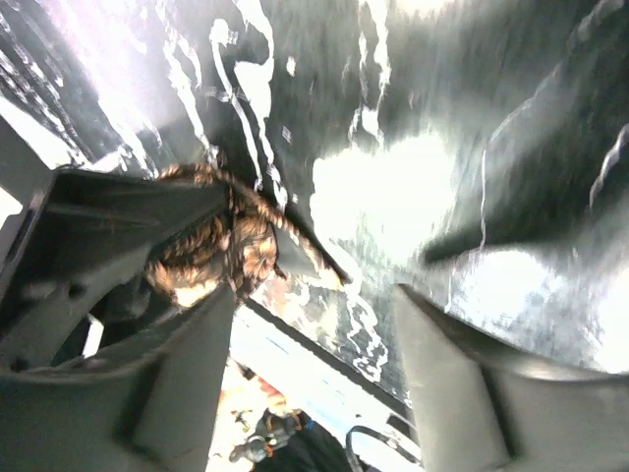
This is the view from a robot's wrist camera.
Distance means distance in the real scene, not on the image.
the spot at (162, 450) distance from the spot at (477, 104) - 101mm
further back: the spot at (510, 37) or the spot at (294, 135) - The spot at (294, 135)
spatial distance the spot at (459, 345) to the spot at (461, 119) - 52mm
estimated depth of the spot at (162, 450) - 81mm
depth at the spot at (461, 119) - 89mm
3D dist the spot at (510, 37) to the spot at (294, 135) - 78mm
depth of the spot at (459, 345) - 87mm
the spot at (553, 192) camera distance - 87mm
